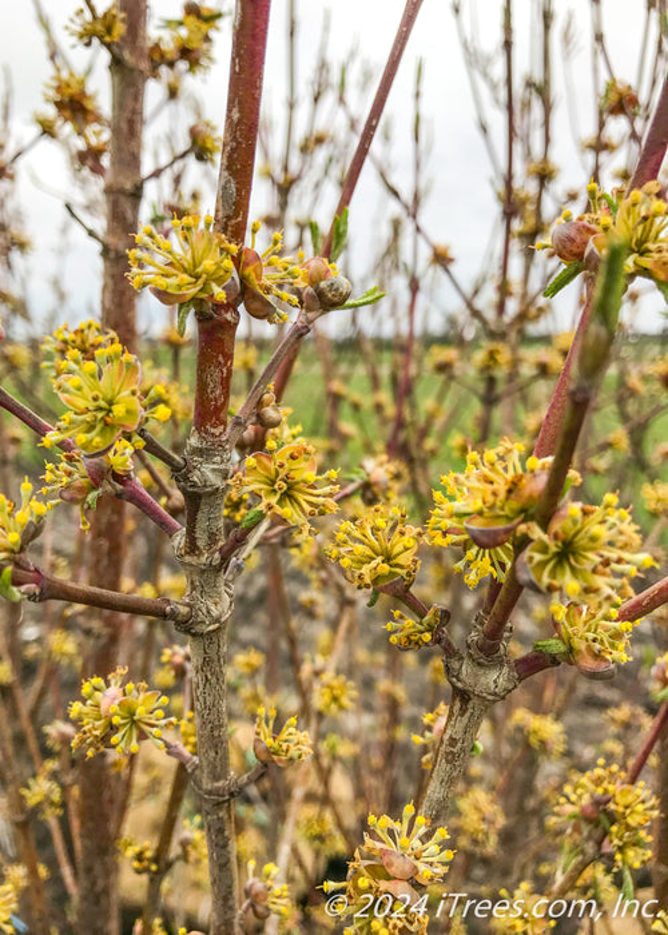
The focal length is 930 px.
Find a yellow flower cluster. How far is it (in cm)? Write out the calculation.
Location: (488, 508)
Endpoints: (454, 568), (523, 445)
Size in the image = sqrt((523 - 454)^2 + (568 - 445)^2) = 141 px
Real size ≈ 2.5 cm
Distance = focal length * real size / size in the image = 930 * 2.5 / 141 = 16.5 cm
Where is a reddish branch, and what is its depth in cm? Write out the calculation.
Location: (95, 596)
Endpoints: (12, 579), (190, 616)
Size in the image = sqrt((190 - 12)^2 + (616 - 579)^2) = 182 px
Real size ≈ 3.4 cm
Distance = focal length * real size / size in the image = 930 * 3.4 / 182 = 17.4 cm
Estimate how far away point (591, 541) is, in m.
0.156
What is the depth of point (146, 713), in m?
0.207
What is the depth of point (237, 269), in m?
0.178
